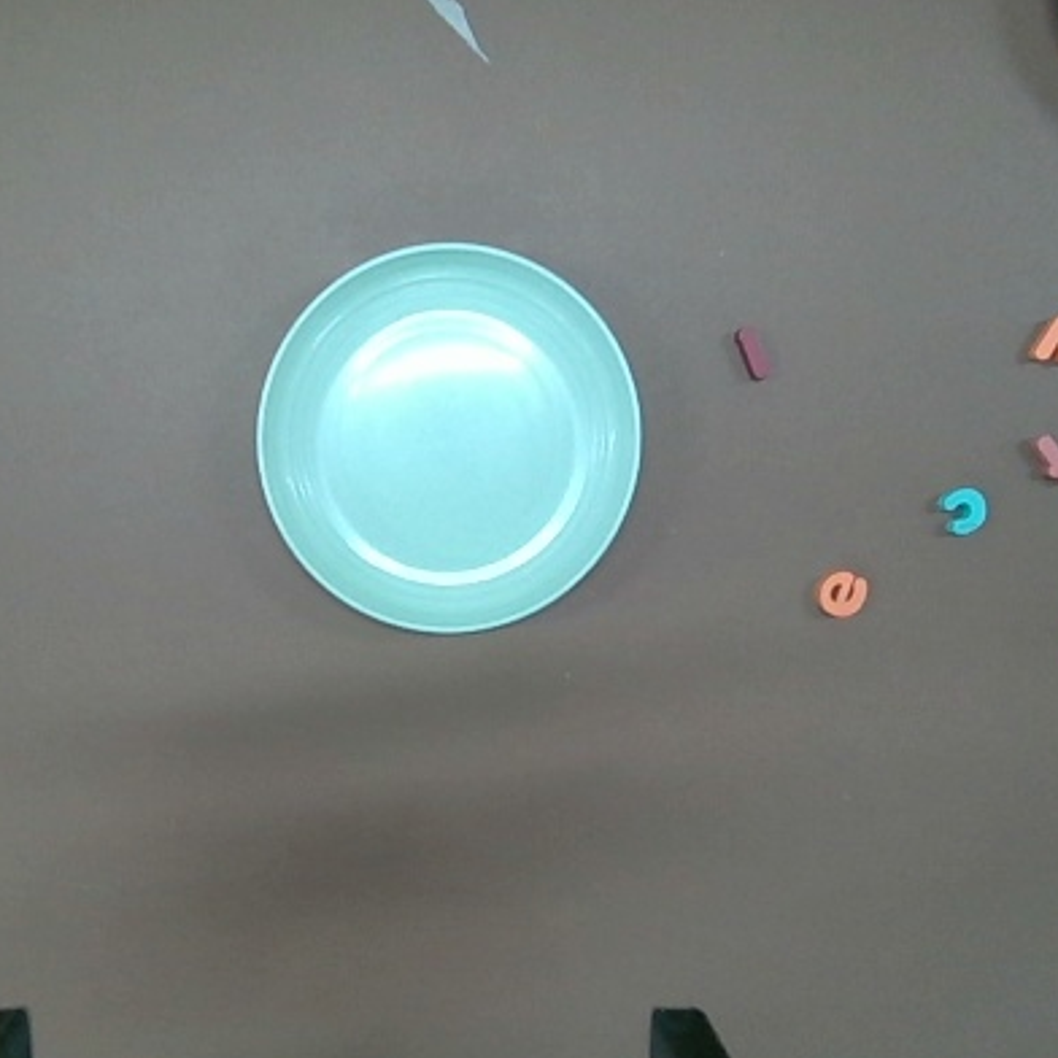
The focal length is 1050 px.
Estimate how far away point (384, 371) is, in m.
0.548
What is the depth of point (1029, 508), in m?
0.571
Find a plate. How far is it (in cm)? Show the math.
Pixel: (446, 414)
Edge pixels: (313, 302), (584, 573)
Span in the image = sqrt((584 - 313)^2 + (573 - 302)^2) = 383 px
True span: about 19.7 cm
Depth = focal length * true span / span in the image = 1050 * 19.7 / 383 = 54.0 cm
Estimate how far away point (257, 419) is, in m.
0.534
